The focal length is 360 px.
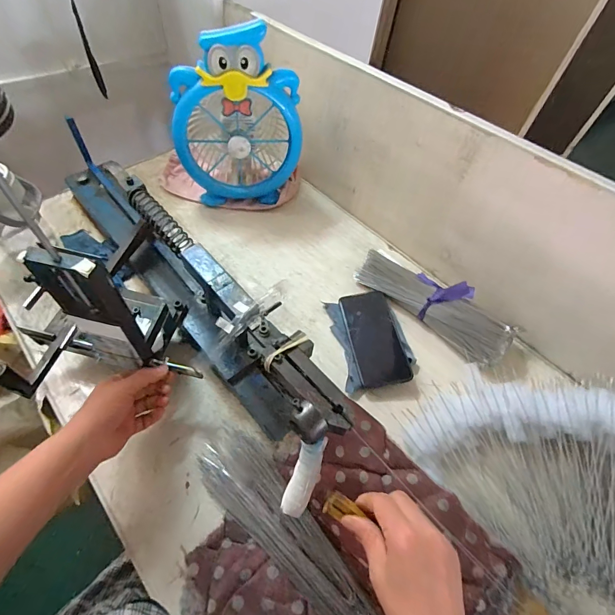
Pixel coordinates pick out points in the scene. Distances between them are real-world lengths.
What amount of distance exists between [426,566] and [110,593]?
1.127 ft

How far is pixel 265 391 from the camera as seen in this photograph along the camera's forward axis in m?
0.492

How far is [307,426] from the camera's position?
351 millimetres

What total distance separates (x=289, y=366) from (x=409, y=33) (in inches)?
58.65

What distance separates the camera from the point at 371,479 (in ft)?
1.414

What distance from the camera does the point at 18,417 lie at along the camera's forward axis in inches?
23.54

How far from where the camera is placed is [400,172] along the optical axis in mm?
606

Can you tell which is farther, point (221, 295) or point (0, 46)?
point (0, 46)

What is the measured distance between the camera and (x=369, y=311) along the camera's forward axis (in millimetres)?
604

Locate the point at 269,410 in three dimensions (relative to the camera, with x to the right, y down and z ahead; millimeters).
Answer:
(-51, 135, 486)

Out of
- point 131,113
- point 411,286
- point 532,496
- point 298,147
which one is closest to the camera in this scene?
point 532,496

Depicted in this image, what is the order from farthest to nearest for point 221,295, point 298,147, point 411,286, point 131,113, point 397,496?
point 131,113
point 298,147
point 411,286
point 221,295
point 397,496

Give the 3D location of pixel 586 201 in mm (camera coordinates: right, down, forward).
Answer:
(331, -127, 439)

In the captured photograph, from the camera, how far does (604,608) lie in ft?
1.407

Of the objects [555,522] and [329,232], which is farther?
[329,232]

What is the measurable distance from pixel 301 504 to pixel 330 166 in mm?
595

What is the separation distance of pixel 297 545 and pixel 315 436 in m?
0.162

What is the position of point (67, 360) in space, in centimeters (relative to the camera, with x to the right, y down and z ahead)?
(-36.2, 7.9, 54.1)

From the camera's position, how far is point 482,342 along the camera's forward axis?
56.1cm

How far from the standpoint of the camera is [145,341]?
1.415 feet

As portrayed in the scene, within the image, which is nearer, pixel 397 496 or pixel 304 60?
pixel 397 496

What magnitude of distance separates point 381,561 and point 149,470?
0.303 m

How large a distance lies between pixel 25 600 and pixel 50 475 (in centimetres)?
31.8
